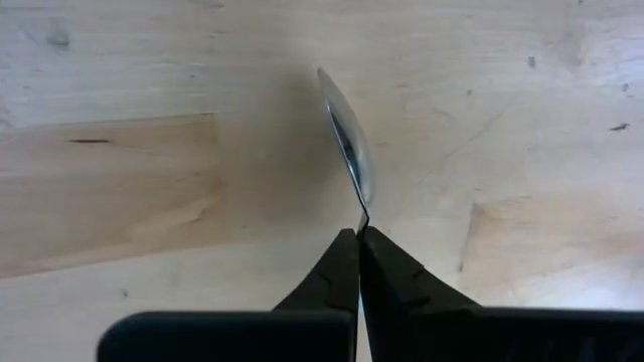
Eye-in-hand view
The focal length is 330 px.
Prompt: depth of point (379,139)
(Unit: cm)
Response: 11.0 cm

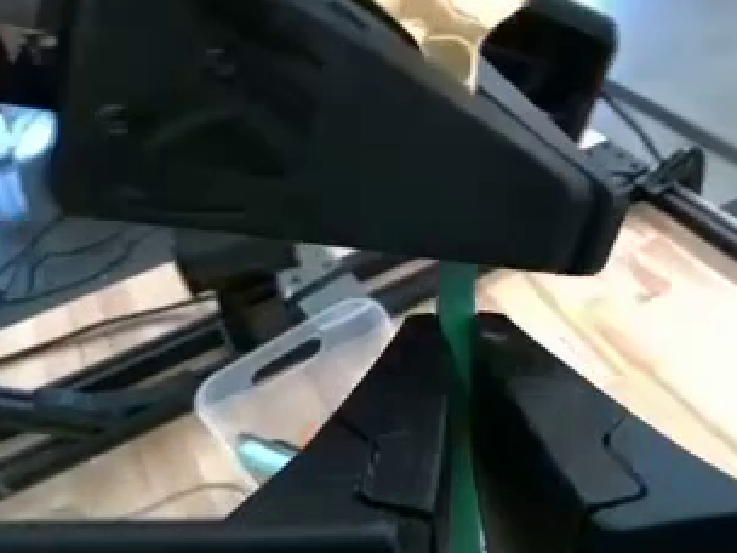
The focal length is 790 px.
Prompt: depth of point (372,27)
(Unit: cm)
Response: 9.3 cm

